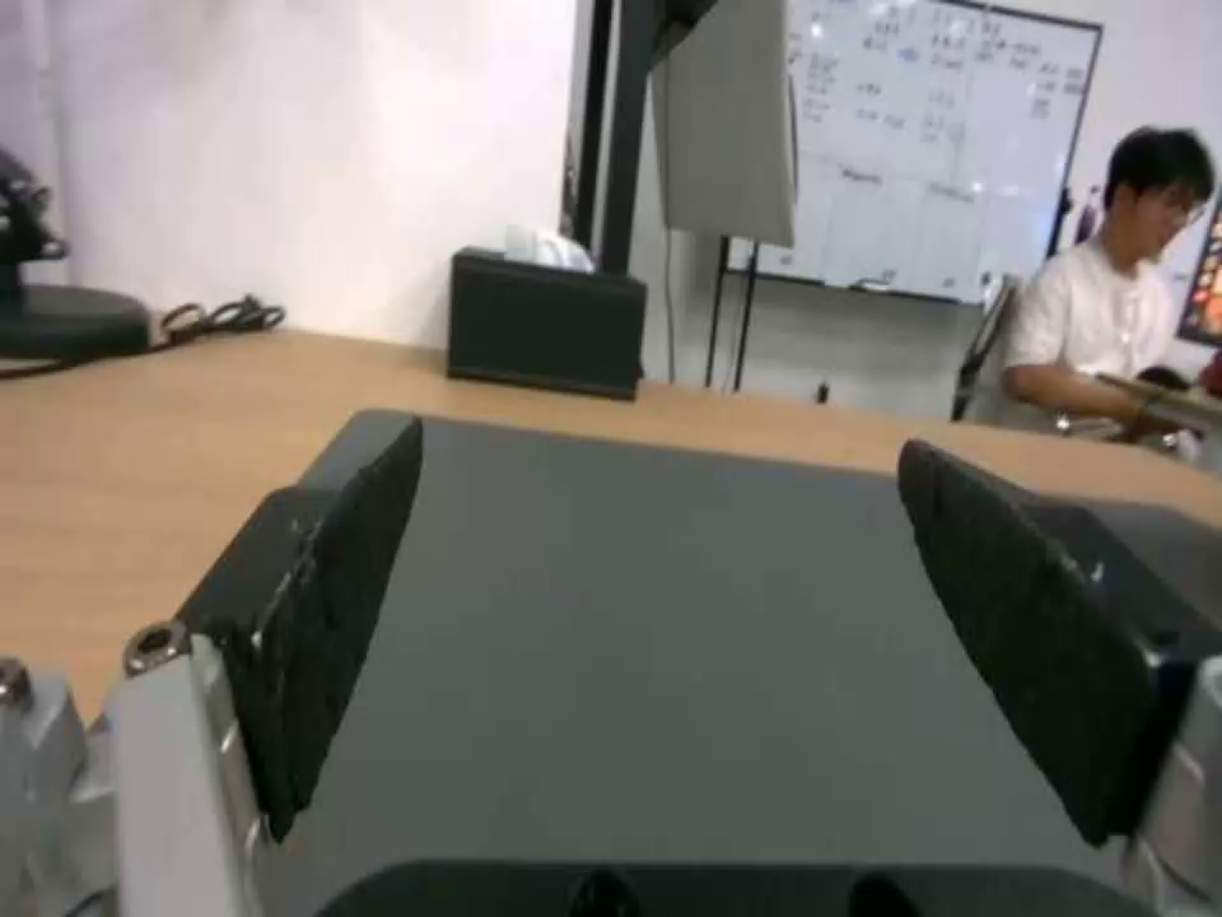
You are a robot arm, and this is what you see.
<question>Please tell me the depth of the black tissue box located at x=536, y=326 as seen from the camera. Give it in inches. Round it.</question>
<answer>25 in.</answer>
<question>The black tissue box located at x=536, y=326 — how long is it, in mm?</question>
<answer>199 mm end to end.</answer>
